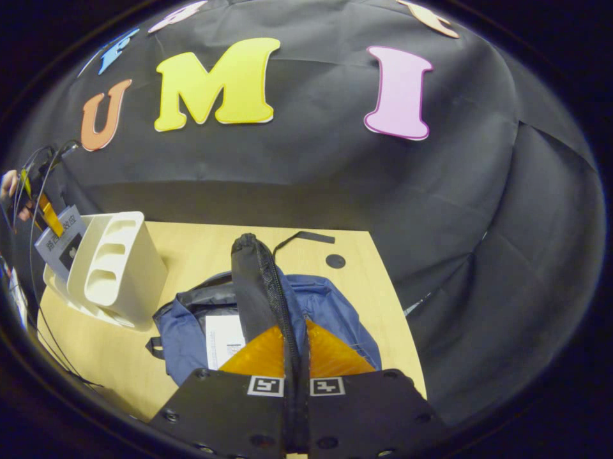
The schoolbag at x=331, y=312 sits 37.4 cm from the camera.
